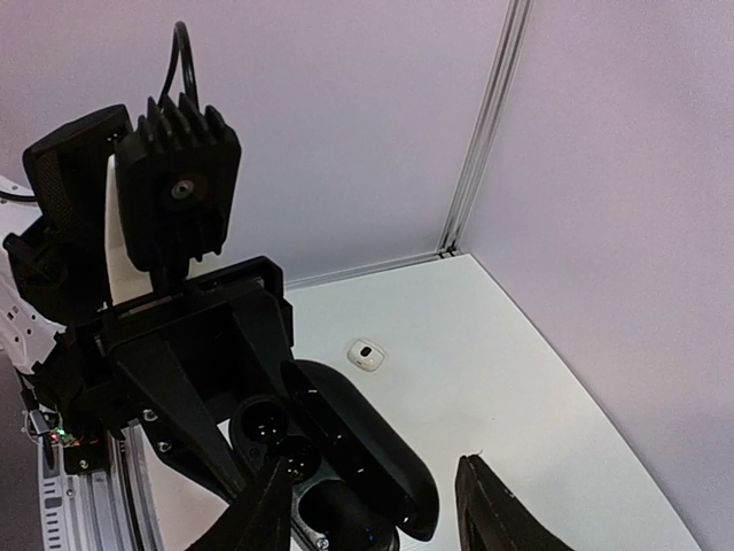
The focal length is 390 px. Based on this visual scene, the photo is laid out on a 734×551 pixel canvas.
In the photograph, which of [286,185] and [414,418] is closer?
[414,418]

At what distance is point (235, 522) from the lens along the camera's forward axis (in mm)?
62

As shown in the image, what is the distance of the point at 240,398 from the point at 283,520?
9.3 centimetres

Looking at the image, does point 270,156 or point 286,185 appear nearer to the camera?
point 270,156

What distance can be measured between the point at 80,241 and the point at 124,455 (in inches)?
15.64

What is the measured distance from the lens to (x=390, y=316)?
0.686m

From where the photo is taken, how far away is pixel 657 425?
0.482 metres

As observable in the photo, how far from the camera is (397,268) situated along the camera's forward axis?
0.844 m

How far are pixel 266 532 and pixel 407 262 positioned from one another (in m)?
0.804

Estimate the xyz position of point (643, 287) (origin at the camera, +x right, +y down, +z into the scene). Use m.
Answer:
(0.415, 0.019, 0.490)

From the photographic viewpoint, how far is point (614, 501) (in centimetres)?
45.1

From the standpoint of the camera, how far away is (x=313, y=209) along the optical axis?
0.685 m

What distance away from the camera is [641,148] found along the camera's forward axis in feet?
1.469

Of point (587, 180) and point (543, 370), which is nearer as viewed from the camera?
point (587, 180)

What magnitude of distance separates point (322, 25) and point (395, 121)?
214mm

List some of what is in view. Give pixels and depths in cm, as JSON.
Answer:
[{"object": "case", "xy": [367, 454], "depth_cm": 9.1}]

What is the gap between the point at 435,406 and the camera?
0.557 meters

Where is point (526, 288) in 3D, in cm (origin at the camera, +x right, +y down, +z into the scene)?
(30.9, 2.7, 72.3)
